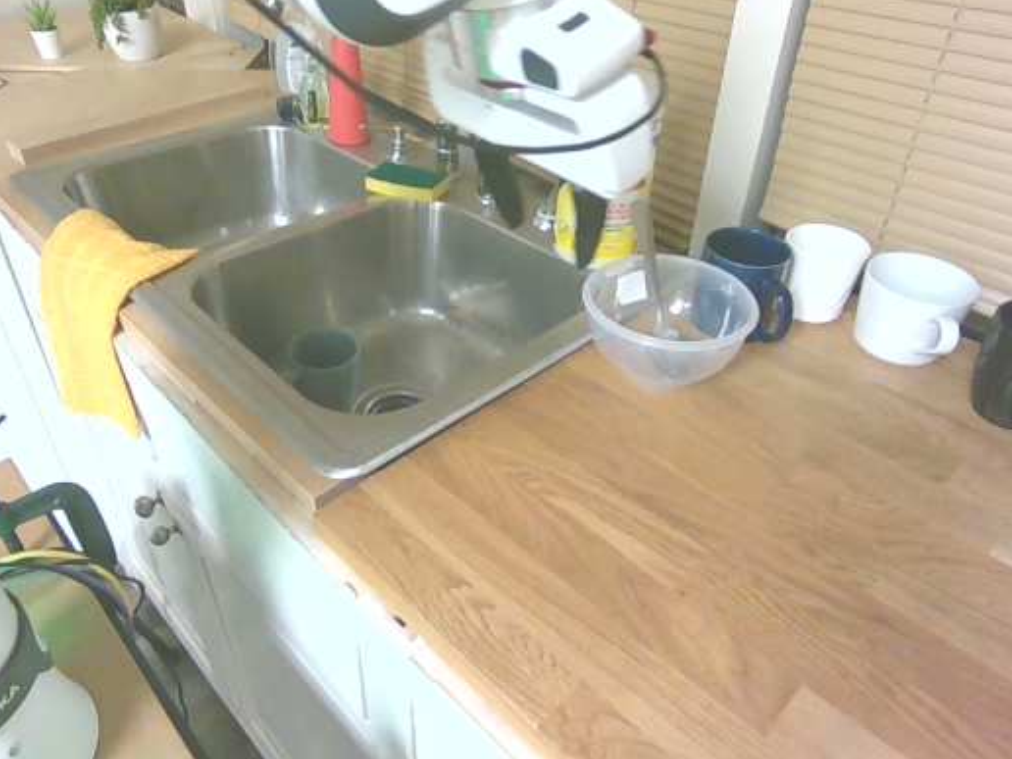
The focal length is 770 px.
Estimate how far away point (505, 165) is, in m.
0.619
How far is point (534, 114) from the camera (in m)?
0.524
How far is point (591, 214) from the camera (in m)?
0.559
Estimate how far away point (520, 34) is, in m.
0.460
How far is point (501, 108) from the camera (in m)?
0.551
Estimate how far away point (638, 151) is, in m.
0.489
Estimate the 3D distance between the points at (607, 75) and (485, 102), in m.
0.128
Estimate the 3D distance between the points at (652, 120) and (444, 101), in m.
0.188
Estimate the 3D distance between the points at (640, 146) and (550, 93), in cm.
6.7
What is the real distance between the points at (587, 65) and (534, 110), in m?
0.082
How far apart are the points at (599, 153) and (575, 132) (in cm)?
2.2
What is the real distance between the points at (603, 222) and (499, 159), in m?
0.100
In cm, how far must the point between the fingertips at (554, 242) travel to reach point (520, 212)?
4.2
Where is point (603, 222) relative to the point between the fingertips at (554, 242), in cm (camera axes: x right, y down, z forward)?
2.8, -0.6, -6.3
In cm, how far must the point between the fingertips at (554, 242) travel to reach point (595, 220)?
7.6
